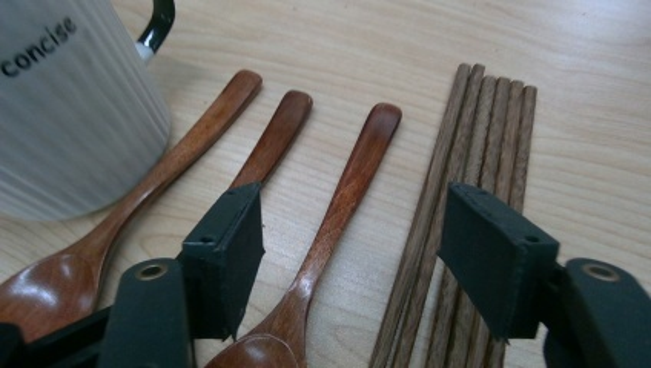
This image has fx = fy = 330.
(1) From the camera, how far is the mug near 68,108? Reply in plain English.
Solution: The depth of the mug near 68,108 is 0.106 m.
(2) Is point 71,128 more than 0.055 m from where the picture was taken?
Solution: Yes
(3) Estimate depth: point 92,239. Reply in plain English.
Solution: Measured from the camera, point 92,239 is 0.131 m away.
